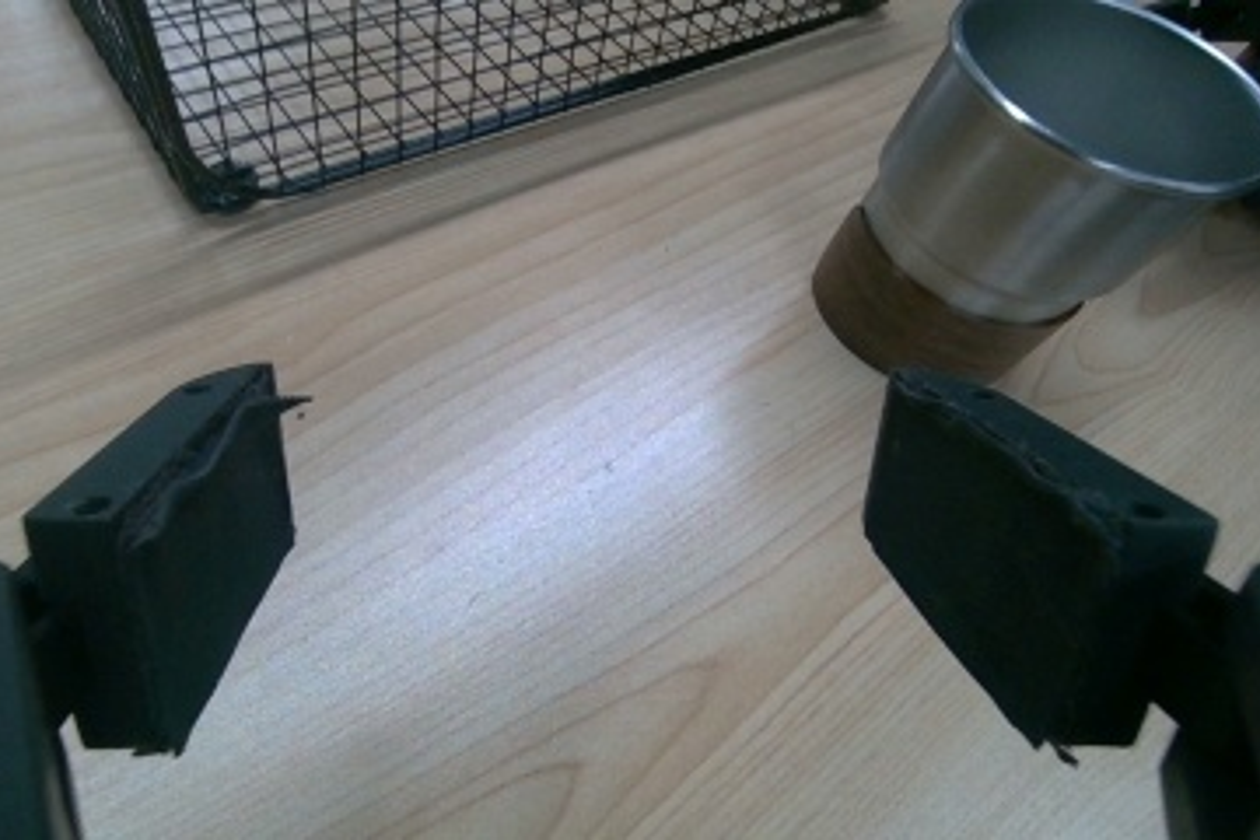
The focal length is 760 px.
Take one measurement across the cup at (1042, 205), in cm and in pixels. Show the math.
Real size ~ 7.0 cm
Edges: (939, 63), (1103, 289)
Size in pixels = sqrt((1103 - 939)**2 + (289 - 63)**2) = 279 px
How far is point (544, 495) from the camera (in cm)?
19.3
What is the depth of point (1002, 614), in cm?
7.8
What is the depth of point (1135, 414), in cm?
23.4
